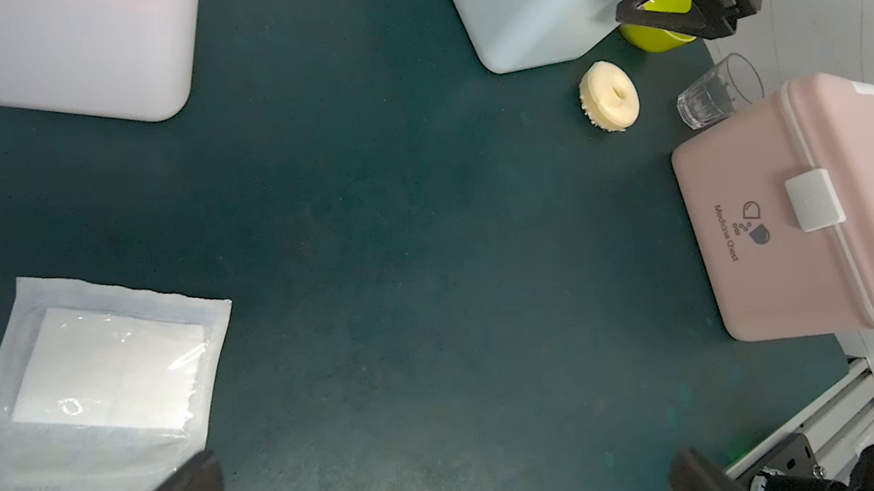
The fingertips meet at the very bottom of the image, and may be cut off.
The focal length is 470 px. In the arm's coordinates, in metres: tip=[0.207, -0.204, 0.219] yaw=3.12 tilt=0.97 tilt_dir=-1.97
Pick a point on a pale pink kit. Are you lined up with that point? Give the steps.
Pale pink kit: at (815, 219)
Where the gripper would land if lowered straight down: (270, 453)
Offset right in the image ≈ 0.403 m
Offset up in the image ≈ 0.167 m
Image right, in the arm's axes = (cos(yaw), sin(yaw)) = (cos(3.12), sin(3.12)) = (-1.000, 0.022)
Image up, in the arm's axes = (-sin(yaw), cos(yaw)) = (-0.022, -1.000)
Move = offset right × image right + offset up × image up = 0.403 × (-1.000, 0.022) + 0.167 × (-0.022, -1.000) = (-0.407, -0.158) m
Target = tip + move = (0.207, -0.204) + (-0.407, -0.158) = (-0.200, -0.362) m
Length of the move = √((-0.407)² + (-0.158)²) = 0.437 m
Lined up (within 0.02 m)? 0.437 ≥ 0.02, so no
